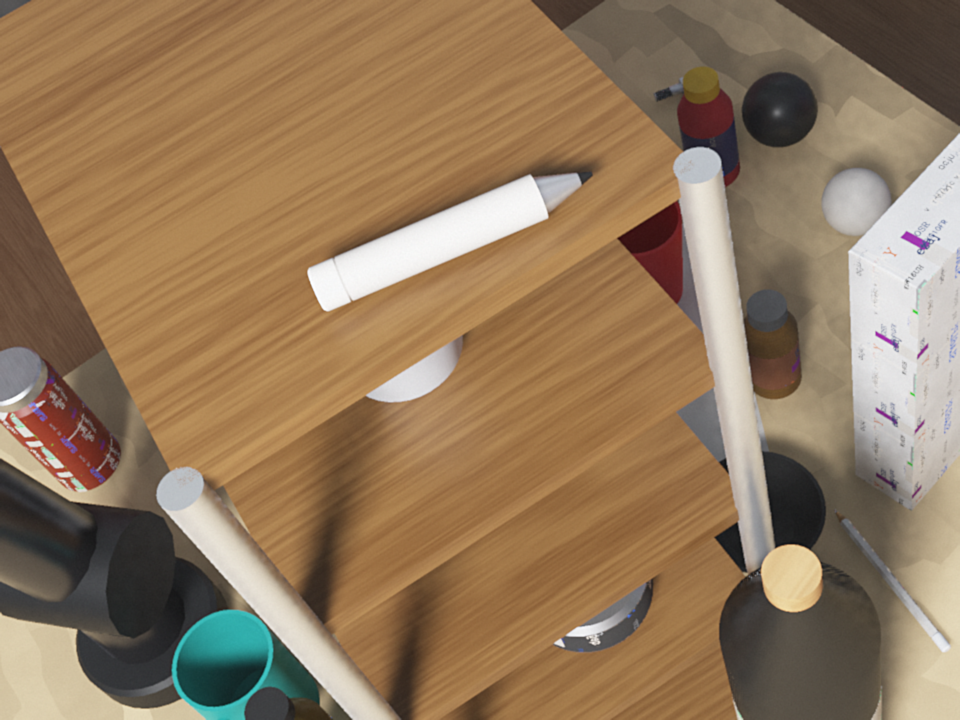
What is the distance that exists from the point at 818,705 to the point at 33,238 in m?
2.083

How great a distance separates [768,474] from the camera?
42.62 inches

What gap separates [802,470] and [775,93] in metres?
0.354

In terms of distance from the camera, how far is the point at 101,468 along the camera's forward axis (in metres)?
1.227

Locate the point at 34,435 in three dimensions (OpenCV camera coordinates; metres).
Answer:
(-0.364, 0.062, 1.159)

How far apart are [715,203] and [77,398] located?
775mm

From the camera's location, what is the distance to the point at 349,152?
59.1cm

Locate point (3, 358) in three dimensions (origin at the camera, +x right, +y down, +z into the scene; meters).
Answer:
(-0.386, -0.001, 1.149)

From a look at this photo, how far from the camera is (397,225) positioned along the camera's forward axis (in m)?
0.563

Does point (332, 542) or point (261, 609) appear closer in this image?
point (261, 609)

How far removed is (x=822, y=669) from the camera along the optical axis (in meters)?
0.750

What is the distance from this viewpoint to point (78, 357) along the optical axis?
2.371 metres

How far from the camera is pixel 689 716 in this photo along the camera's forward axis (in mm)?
999

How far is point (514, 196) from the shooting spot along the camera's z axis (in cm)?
53.3

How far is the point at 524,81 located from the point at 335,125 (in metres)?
0.082

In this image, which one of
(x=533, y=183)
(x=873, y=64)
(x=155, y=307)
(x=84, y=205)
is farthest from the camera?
(x=873, y=64)

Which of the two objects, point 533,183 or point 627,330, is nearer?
point 533,183
